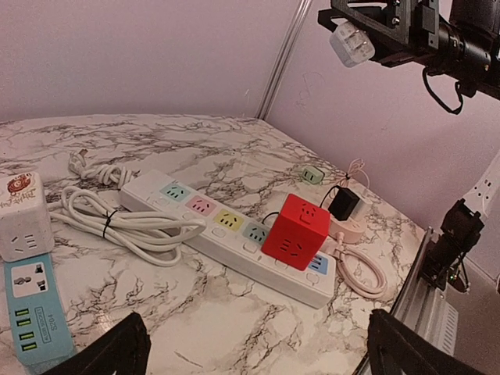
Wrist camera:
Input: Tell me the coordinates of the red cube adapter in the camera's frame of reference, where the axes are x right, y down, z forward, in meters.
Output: (0.047, 0.046, 0.284)
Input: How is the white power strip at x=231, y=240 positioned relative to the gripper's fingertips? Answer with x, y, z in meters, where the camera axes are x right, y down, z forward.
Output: (-0.029, 0.003, 0.217)
